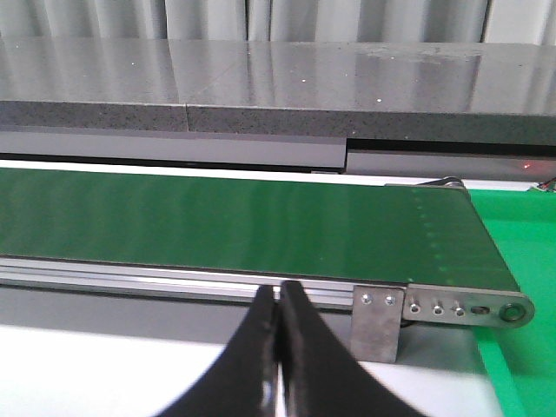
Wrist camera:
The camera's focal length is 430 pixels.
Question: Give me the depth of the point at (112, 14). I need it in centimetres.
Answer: Somewhere near 121 centimetres.

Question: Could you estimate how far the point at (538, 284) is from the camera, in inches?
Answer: I'd estimate 15 inches.

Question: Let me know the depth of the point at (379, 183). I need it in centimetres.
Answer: 58 centimetres.

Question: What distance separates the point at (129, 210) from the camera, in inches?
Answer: About 15 inches from the camera.

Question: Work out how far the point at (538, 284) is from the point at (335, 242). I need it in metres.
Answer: The distance is about 0.20 metres.

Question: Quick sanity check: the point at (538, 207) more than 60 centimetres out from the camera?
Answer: no

